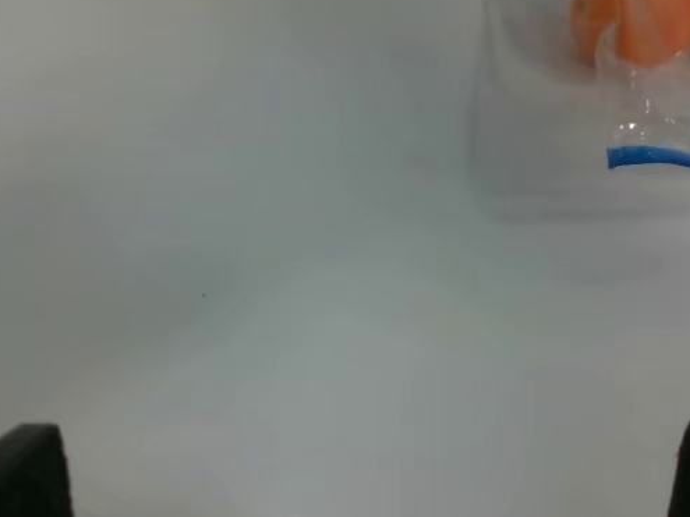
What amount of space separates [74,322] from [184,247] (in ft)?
0.236

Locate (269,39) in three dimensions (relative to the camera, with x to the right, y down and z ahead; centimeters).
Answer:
(-5.0, -14.6, 56.8)

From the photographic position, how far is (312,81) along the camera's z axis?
55.1 cm

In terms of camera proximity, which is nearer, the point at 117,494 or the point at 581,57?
the point at 117,494

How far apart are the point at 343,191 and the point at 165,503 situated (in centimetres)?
20.7

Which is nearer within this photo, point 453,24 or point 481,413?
point 481,413

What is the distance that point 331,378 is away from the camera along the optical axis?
43.9 cm

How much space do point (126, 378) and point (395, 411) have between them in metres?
0.139

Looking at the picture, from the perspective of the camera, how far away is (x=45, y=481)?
113 millimetres

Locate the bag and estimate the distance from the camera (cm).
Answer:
(640, 89), 54.8 cm

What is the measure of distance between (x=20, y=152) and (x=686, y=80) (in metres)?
0.419

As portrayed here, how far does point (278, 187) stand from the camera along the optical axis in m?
0.505

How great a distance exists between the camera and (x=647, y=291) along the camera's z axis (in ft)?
1.561

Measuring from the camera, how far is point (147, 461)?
410mm

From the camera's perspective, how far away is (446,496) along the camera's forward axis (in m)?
0.405

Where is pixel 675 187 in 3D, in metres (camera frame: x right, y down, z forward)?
(0.202, -0.043, 0.520)

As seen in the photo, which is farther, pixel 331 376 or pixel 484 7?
pixel 484 7

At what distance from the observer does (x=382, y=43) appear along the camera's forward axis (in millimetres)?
573
